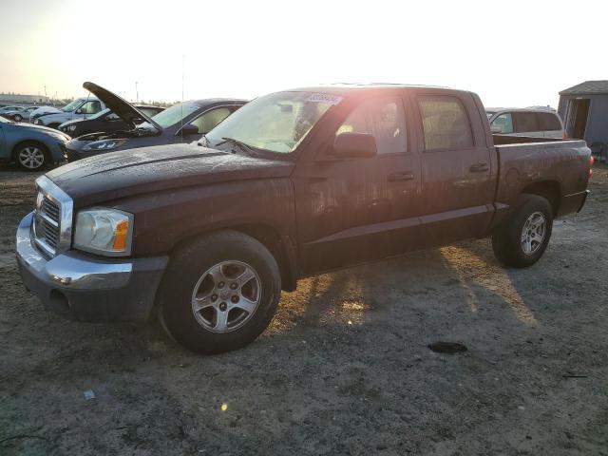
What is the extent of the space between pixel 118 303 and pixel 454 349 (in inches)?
92.3

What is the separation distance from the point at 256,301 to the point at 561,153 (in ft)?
12.9

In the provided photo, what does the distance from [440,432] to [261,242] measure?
1704mm

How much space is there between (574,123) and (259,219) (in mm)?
22571

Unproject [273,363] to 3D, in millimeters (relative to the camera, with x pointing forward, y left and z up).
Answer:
(3201, 208, -910)

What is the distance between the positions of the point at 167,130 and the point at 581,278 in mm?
6089

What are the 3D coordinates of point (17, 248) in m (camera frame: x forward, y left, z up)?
(3.35, 2.01, -0.14)

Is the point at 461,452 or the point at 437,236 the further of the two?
the point at 437,236

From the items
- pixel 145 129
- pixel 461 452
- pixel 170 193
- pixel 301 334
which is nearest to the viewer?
pixel 461 452

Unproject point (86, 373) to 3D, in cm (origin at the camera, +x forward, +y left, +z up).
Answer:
(300, 137, -92)

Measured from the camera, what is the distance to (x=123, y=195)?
2.82 metres

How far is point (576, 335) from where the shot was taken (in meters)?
3.74

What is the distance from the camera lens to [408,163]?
3.99 metres

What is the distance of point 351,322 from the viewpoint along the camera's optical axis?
3.85 m

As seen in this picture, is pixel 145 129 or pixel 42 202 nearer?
pixel 42 202

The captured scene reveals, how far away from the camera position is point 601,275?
5.10 meters

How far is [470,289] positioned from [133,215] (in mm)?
3302

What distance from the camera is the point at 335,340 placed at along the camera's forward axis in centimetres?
354

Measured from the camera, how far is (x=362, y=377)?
10.1 ft

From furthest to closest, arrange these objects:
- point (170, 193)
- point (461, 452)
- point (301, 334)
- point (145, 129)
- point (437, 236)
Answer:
point (145, 129), point (437, 236), point (301, 334), point (170, 193), point (461, 452)

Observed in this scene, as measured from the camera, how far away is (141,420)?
8.46 feet

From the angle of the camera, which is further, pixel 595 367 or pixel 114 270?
pixel 595 367

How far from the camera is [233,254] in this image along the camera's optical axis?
311 cm
